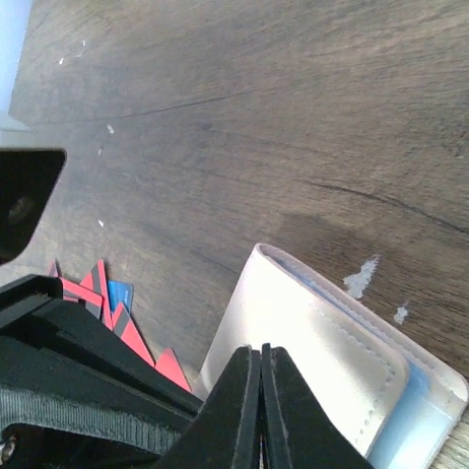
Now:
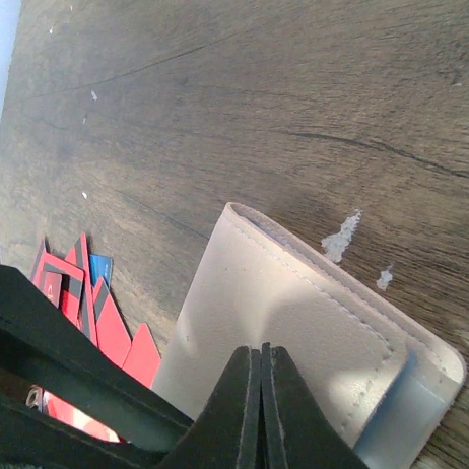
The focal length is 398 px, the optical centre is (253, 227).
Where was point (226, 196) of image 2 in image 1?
[252, 234]
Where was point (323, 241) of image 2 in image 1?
[345, 279]
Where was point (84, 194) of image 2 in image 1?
[100, 222]
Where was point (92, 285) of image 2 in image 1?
[111, 311]
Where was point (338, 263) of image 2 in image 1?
[359, 299]
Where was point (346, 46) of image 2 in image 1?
[363, 114]
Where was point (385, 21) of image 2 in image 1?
[397, 97]
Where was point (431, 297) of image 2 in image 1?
[442, 331]
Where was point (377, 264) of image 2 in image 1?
[394, 301]
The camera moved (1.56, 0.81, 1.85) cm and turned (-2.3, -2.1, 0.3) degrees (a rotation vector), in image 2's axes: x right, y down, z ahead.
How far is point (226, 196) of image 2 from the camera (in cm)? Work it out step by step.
In image 1: (252, 234)
Lens distortion: small
Without the rotation = (252, 234) rotated by (2.3, 2.1, -0.3) degrees = (267, 218)
Disparity in x = 267 − 226 = 41 px
Pixels from centre = 267 − 253 = 14 px
Depth = (focal length × move right − pixels from centre × move ahead) / disparity = (398 × 1.56 − 14 × 1.85) / 41 = (620.88 − 25.9) / 41 = 594.98 / 41 = 14.5 cm
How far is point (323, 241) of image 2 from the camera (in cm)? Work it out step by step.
In image 1: (345, 279)
Lens distortion: small
Without the rotation = (345, 279) rotated by (2.3, 2.1, -0.3) degrees = (360, 263)
Disparity in x = 360 − 323 = 37 px
Pixels from centre = 360 − 253 = 107 px
Depth = (focal length × move right − pixels from centre × move ahead) / disparity = (398 × 1.56 − 107 × 1.85) / 37 = (620.88 − 197.95) / 37 = 422.93 / 37 = 11.4 cm
